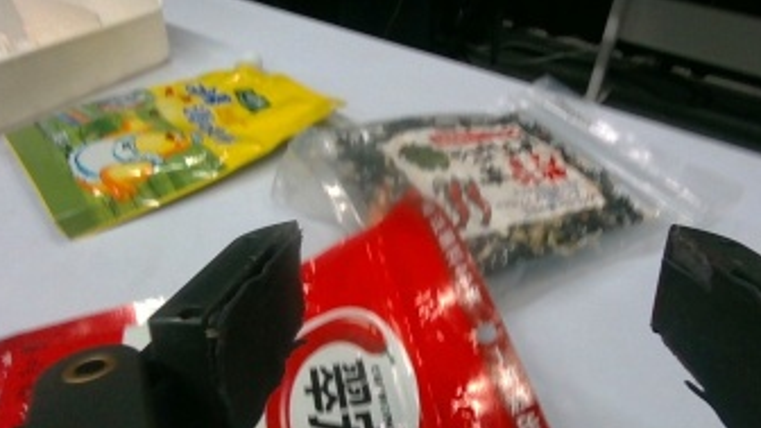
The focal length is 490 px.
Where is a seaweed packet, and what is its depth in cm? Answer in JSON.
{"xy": [118, 155], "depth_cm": 31.4}
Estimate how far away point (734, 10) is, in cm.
143.4
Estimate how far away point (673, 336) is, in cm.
9.1
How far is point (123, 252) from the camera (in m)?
0.28
